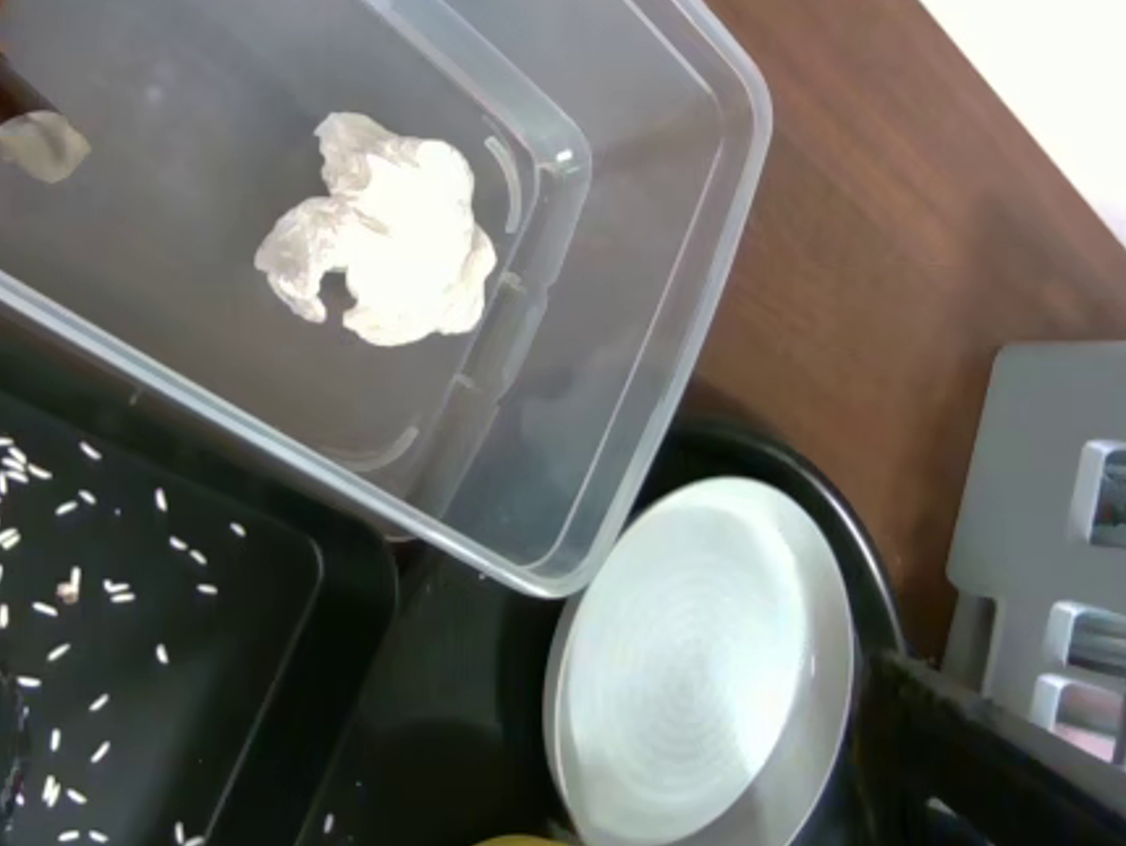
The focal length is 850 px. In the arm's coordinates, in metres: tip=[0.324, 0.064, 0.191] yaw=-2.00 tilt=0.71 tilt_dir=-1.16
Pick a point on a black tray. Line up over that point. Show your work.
Black tray: at (218, 724)
Spot straight below the gripper: (126, 529)
Offset right in the picture ≈ 0.031 m
Offset up in the picture ≈ -0.066 m
Picture right, in the arm's axes = (cos(yaw), sin(yaw)) = (cos(-2.00), sin(-2.00)) = (-0.416, -0.909)
Picture up, in the arm's axes = (-sin(yaw), cos(yaw)) = (0.909, -0.416)
Move = offset right × picture right + offset up × picture up = 0.031 × (-0.416, -0.909) + (-0.066) × (0.909, -0.416) = (-0.073, -0.001) m
Goal = tip + move = (0.324, 0.064) + (-0.073, -0.001) = (0.251, 0.063) m
Length of the move = √((-0.073)² + (-0.001)²) = 0.073 m
Lined up to begin with (within 0.02 m)? 0.073 ≥ 0.02, so no
